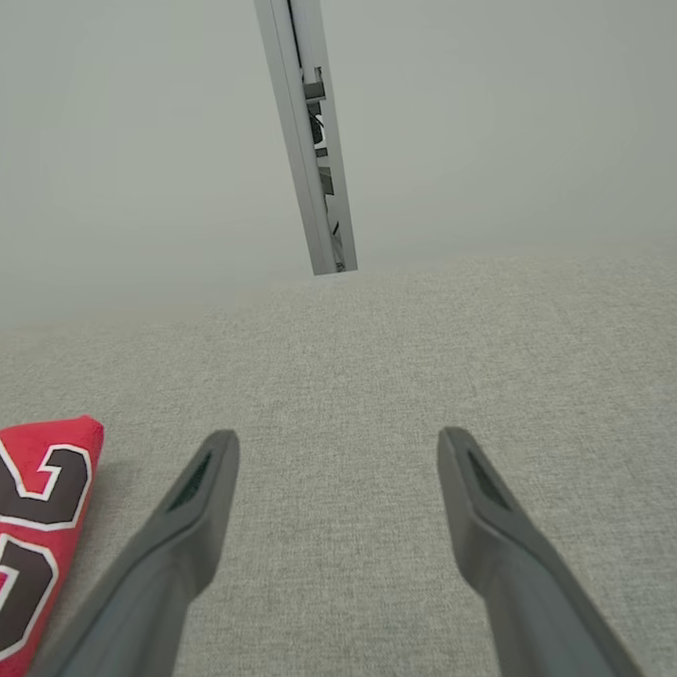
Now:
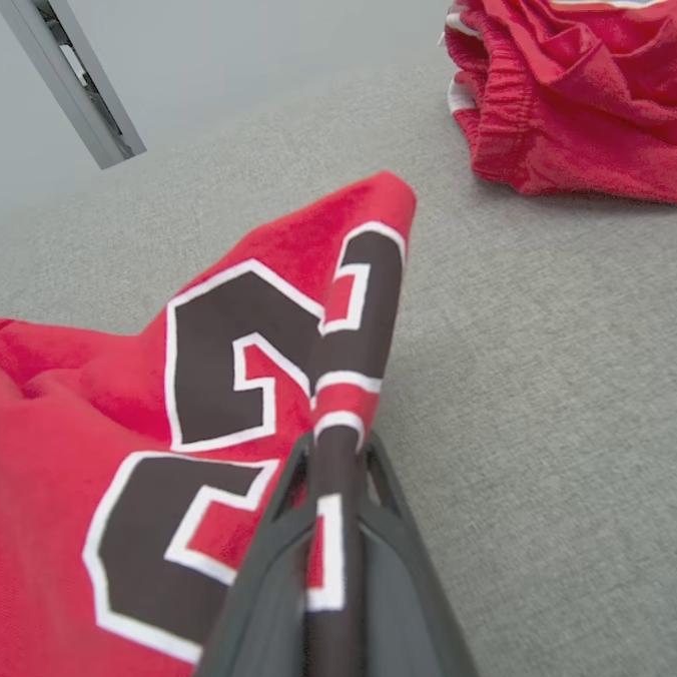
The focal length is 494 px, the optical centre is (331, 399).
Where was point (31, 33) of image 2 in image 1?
[294, 129]
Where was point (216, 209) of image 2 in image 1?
[494, 381]
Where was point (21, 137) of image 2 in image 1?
[252, 211]
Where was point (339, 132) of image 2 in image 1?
[625, 329]
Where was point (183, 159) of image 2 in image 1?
[441, 302]
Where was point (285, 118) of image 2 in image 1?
[553, 289]
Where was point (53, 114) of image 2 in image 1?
[286, 199]
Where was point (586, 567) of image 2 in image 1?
out of view
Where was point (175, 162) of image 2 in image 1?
[432, 302]
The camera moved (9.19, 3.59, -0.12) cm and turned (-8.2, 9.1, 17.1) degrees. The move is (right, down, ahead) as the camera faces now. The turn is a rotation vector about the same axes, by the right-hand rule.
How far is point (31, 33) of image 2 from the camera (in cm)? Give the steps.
Same point in image 1: (294, 129)
Lens distortion: too large to triangulate
Estimated depth: about 54.4 cm
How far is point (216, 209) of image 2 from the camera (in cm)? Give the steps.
Same point in image 1: (494, 381)
Lens distortion: small
Corrected for the turn = (494, 381) rotated by (8.2, -9.1, -17.1) degrees = (392, 277)
Disparity in x = 392 - 216 = 176 px
Pixels from centre = 392 - 331 = 61 px
Depth = (focal length * move right - pixels from centre * move ahead) / disparity = (494 * 9.19 - 61 * (-0.12)) / 176 = (4539.86 - (-7.32)) / 176 = 4547.18 / 176 = 25.8 cm
